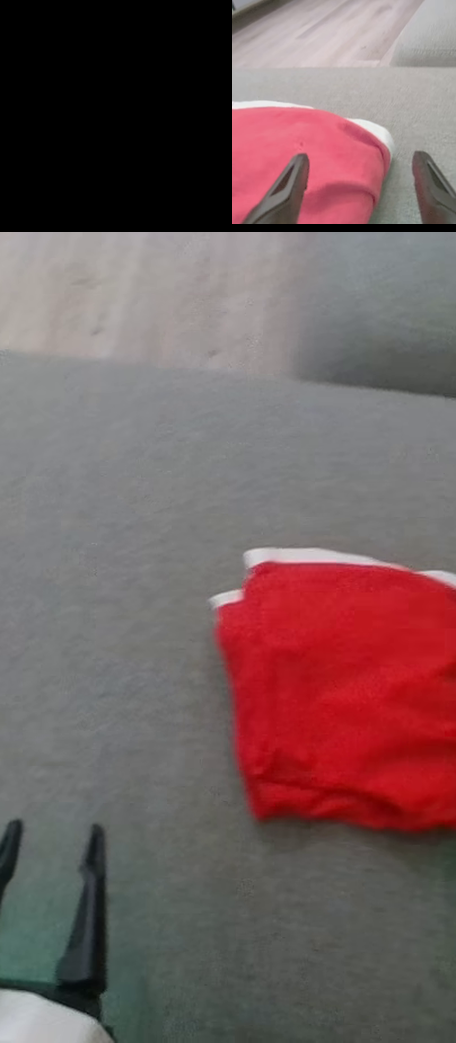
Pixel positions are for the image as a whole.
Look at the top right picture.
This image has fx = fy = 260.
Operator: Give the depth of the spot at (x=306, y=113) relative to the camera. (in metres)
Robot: It's roughly 0.175 m from the lens.
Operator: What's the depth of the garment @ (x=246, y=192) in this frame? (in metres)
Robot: Somewhere near 0.145 m.
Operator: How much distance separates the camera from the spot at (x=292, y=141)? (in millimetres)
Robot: That's 159 mm.
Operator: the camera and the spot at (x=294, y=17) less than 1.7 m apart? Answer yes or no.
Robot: No
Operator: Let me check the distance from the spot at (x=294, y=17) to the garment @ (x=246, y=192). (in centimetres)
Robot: Around 231.1 cm.
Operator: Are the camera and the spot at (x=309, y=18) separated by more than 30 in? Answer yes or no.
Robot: Yes
